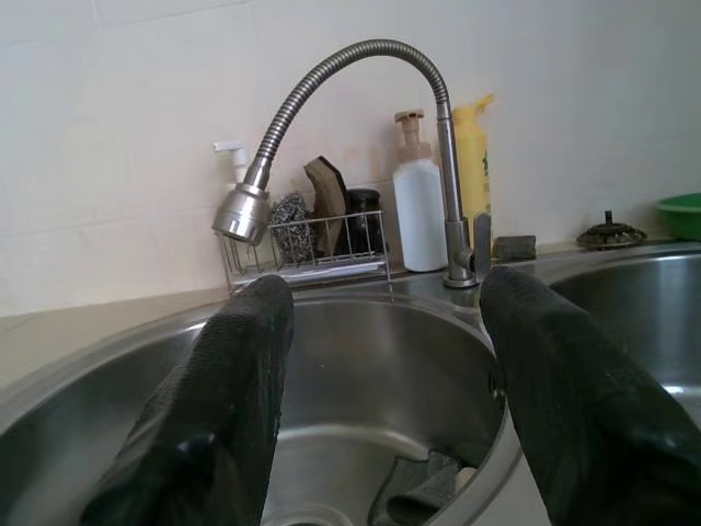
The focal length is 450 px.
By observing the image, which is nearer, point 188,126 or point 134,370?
point 134,370

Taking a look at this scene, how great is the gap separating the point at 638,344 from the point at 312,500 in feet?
1.228

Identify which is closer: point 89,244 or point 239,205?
point 239,205

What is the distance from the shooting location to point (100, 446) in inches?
15.51

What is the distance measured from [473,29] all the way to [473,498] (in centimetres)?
50.6

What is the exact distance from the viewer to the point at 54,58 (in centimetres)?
54.5

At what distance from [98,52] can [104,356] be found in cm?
37.4

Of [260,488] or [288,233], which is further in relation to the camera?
[288,233]

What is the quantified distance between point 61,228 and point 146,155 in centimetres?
15.7

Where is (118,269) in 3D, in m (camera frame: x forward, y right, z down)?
(0.599, -0.314, 0.016)

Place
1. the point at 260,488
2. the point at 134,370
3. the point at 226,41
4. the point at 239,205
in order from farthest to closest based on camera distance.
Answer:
the point at 226,41
the point at 134,370
the point at 239,205
the point at 260,488

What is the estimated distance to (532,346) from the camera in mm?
73

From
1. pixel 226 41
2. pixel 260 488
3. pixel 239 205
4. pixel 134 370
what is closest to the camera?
pixel 260 488

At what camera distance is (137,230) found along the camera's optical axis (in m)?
0.587

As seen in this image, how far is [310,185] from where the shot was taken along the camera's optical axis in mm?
564

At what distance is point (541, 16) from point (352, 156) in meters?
0.275

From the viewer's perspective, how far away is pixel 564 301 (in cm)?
7.9

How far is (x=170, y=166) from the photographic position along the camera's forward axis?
22.30 inches

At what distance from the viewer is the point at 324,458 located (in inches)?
18.61

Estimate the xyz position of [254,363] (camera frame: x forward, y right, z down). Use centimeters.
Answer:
(6.5, -1.4, 1.6)

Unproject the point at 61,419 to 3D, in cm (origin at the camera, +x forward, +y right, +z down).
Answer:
(37.0, -24.2, 13.6)

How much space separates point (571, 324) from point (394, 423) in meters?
0.437

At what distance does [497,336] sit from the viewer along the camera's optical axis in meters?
0.092
